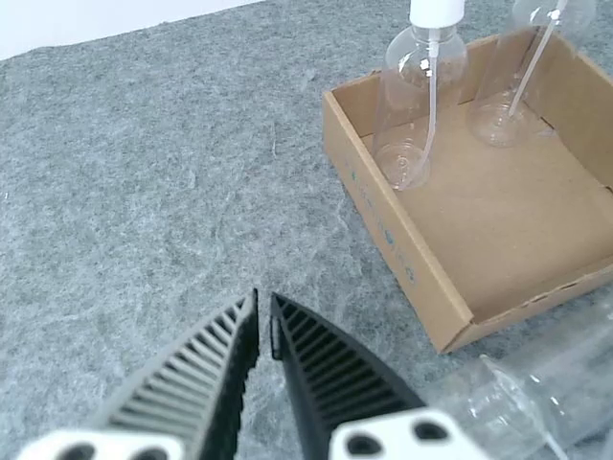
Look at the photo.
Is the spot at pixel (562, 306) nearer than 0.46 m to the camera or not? yes
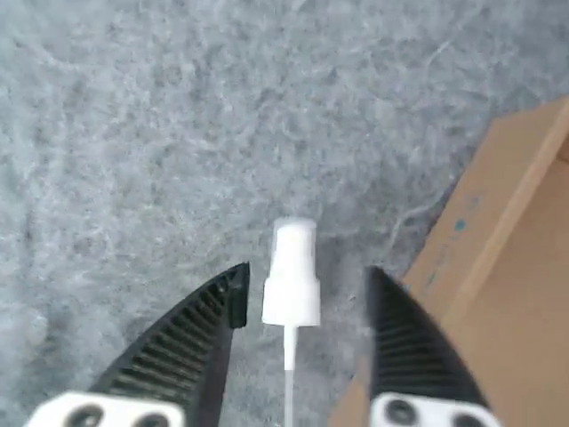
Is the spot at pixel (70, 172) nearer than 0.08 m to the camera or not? no
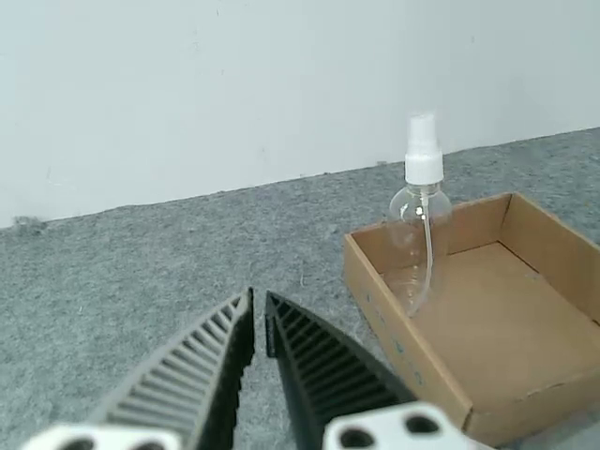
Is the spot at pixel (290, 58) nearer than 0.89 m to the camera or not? yes
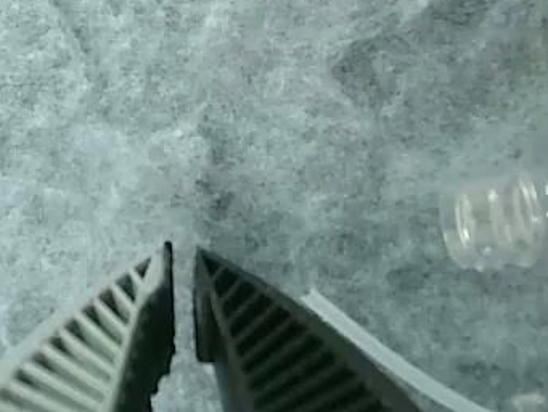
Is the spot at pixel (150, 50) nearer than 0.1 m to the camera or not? no
